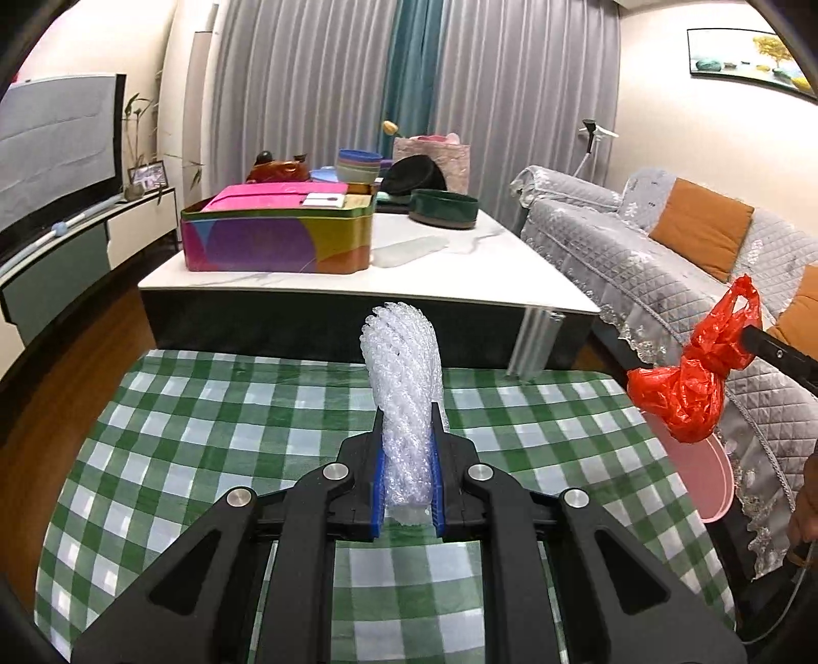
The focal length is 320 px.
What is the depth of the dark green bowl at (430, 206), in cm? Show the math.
Actual size ≈ 13.6 cm
Edge pixels: (409, 204), (477, 214)
Apparent size = √((477 − 409)² + (214 − 204)²) = 69 px
Depth = focal length × actual size / apparent size = 320 × 13.6 / 69 = 63.1 cm
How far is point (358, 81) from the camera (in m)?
1.516
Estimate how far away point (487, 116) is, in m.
1.717
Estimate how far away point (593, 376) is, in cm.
40.3
